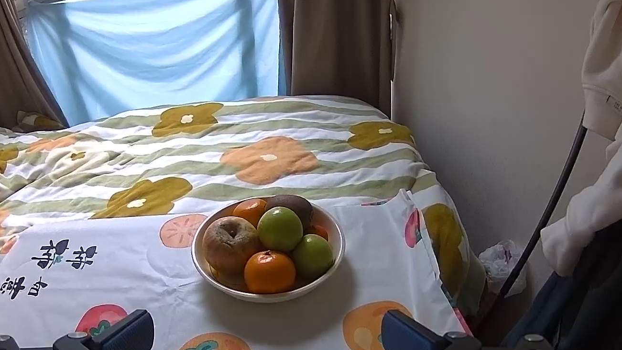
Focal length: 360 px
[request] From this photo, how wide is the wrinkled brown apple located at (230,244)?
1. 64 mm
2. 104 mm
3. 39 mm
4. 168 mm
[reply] 1
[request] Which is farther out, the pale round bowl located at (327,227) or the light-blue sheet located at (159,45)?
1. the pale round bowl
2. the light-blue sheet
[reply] 2
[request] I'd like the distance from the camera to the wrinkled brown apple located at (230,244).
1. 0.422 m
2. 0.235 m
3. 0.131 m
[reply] 1
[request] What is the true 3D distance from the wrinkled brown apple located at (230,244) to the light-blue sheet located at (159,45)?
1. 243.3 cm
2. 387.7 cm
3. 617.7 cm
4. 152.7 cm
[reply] 4
